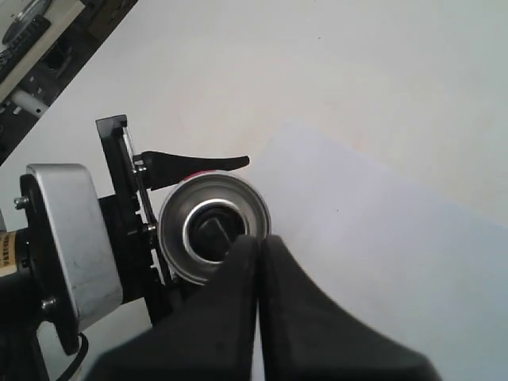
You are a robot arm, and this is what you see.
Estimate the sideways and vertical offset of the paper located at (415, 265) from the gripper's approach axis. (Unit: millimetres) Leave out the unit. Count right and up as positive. (115, -84)
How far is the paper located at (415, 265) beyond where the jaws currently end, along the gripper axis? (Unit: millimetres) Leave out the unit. 138
